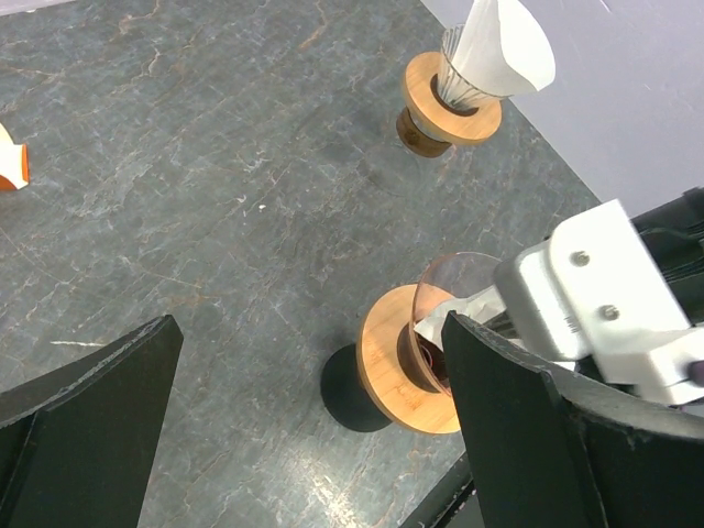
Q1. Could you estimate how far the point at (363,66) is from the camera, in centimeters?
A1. Looks like 70.9 centimeters.

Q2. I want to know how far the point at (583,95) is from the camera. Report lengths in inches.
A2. Roughly 30.9 inches from the viewpoint.

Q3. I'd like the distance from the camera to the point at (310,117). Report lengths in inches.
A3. It's roughly 24.8 inches from the lens.

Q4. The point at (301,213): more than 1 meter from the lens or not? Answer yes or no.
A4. no

